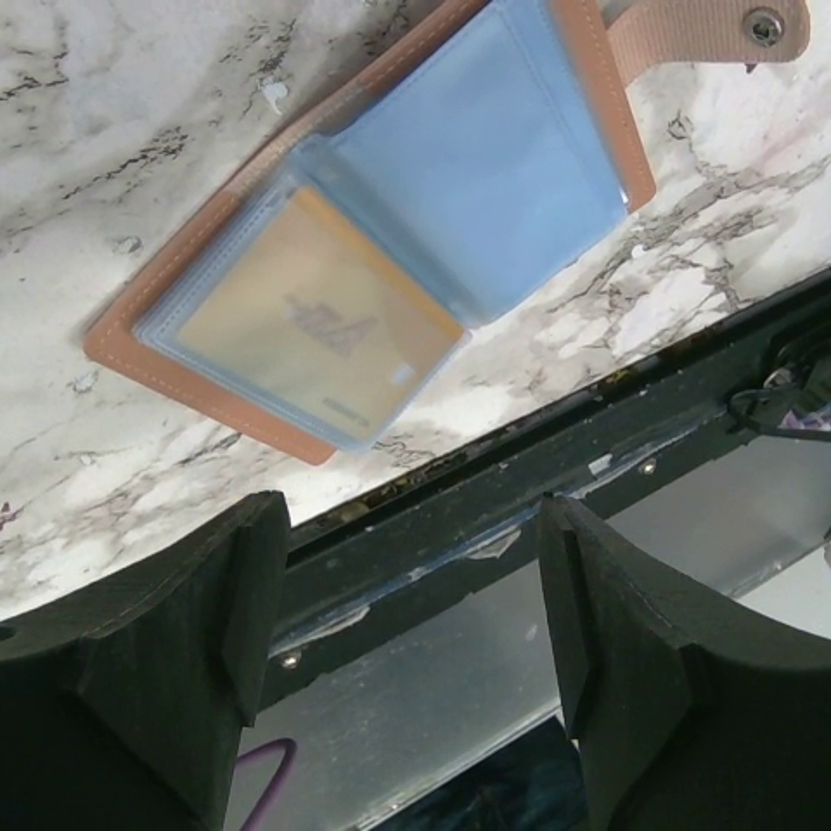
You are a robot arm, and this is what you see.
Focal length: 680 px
[request] So how far away from us is the thin credit card at (x=310, y=324) in this picture? Use cm. No need to be exact. Write numbers in words.
[reply] Twenty centimetres.
[request] How wide is the thin credit card at (x=310, y=324) where the fingers would close on it? Use cm. No need to be exact. Write numbers in words.
[reply] Six centimetres.
